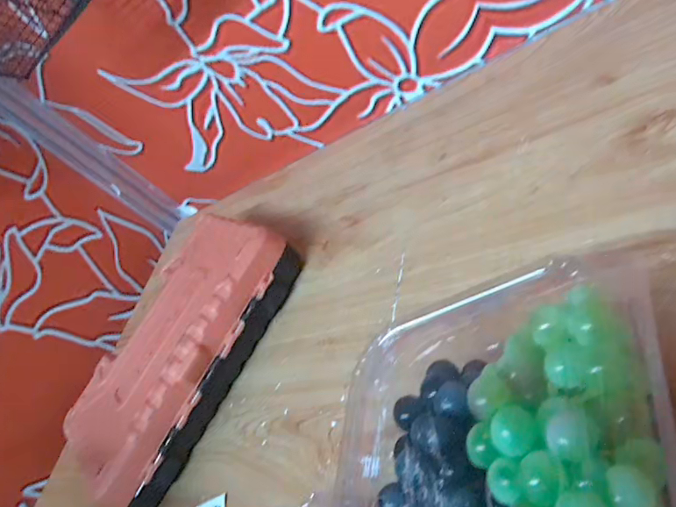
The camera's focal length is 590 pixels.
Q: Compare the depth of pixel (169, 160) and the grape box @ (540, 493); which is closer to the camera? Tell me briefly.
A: The nearer one is the grape box @ (540, 493).
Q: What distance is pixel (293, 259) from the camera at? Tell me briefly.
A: It's roughly 58.8 cm from the lens.
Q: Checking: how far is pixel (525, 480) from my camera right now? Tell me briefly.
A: That's 21.1 cm.
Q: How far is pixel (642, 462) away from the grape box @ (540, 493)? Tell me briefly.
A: About 3.7 cm, straight-line.
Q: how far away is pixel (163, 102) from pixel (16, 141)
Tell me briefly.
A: Close to 24.5 cm.
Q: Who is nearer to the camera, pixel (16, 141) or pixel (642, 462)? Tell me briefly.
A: Pixel (642, 462) is closer.
